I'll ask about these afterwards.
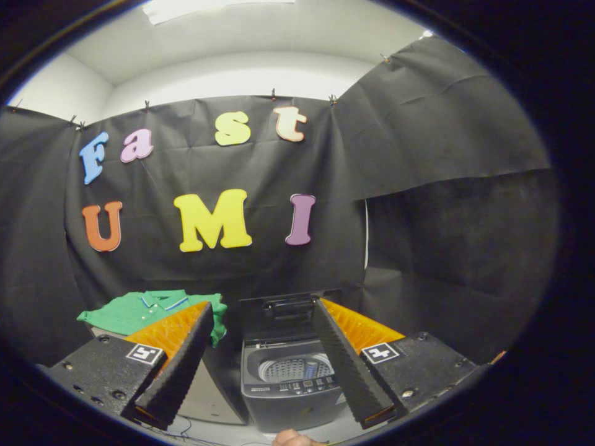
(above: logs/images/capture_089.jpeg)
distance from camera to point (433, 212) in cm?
68.9 centimetres.
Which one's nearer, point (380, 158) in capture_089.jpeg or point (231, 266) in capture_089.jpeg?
Point (380, 158) in capture_089.jpeg.
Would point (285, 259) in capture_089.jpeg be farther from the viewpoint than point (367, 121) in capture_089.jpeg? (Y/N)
Y.
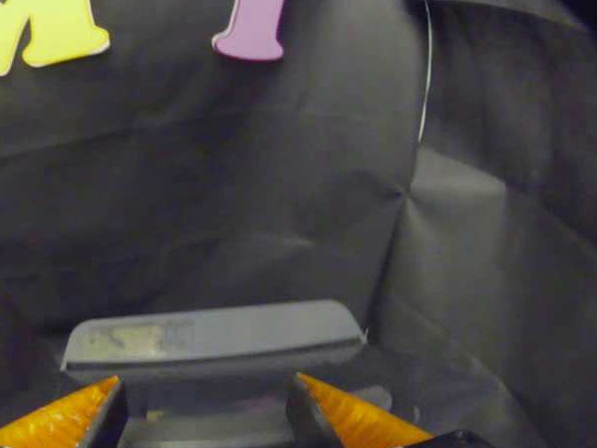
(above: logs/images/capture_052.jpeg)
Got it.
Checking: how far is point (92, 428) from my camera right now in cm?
7.2 centimetres.
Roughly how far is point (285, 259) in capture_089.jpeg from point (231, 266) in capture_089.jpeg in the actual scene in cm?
28.9 centimetres.
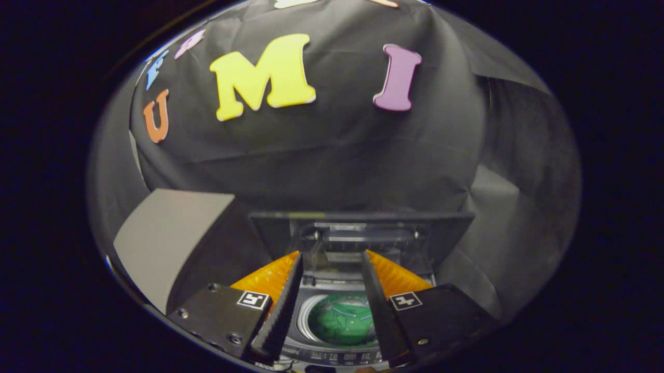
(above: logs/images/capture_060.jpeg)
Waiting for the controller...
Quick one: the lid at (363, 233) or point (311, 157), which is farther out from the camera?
Point (311, 157).
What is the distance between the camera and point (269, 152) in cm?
53.7 centimetres.
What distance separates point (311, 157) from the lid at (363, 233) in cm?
40.5 centimetres.
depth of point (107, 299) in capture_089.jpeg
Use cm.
71.2 centimetres.
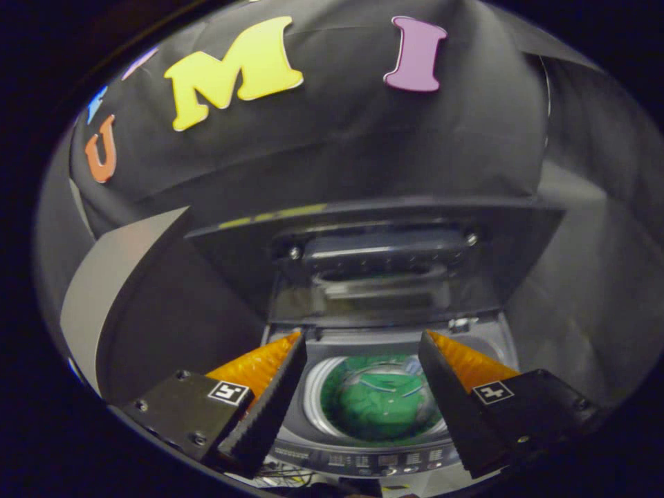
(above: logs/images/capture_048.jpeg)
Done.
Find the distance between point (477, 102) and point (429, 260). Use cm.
50.6 centimetres.
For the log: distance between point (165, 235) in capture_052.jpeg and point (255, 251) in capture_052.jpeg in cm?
21.9 centimetres.
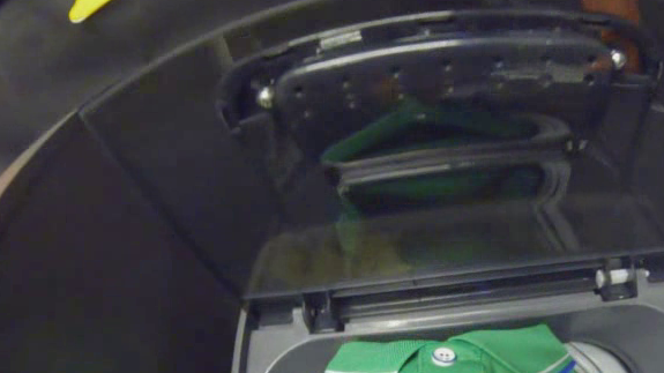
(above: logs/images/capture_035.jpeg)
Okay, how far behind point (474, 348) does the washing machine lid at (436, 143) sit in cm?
3.7 centimetres.
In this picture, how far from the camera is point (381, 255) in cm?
24.3 centimetres.
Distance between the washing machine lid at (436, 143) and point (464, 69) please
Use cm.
4.7 centimetres.
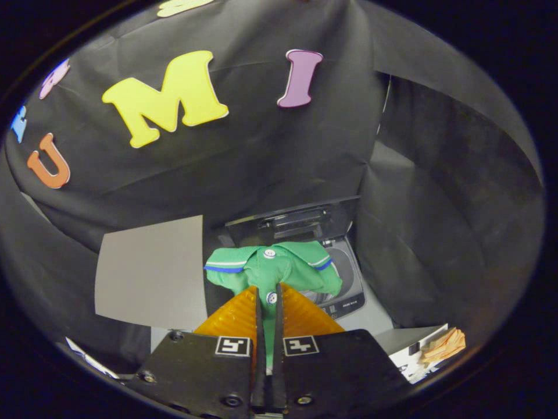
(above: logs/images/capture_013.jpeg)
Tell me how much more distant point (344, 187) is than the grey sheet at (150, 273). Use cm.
63.7 centimetres.
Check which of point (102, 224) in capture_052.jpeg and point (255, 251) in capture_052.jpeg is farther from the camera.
Point (255, 251) in capture_052.jpeg.
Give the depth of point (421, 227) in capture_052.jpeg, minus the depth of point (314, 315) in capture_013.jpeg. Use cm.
58.0 centimetres.
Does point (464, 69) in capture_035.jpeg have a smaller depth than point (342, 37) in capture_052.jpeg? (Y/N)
Y.
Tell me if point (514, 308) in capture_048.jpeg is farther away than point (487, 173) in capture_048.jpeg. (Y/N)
Y.
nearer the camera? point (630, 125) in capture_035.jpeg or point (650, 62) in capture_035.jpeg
Point (650, 62) in capture_035.jpeg.
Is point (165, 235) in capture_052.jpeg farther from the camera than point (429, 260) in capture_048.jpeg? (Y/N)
Y.
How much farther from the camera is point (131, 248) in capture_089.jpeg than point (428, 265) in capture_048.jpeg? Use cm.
58.2 centimetres.
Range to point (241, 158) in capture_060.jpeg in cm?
54.1 centimetres.
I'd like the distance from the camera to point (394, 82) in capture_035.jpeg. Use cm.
16.1 centimetres.
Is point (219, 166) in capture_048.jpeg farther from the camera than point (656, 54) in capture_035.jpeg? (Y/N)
Y.
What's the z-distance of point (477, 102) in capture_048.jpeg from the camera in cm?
32.7 centimetres.
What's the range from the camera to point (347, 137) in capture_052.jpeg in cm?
64.7 centimetres.
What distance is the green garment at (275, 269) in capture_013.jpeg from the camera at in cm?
15.4 centimetres.
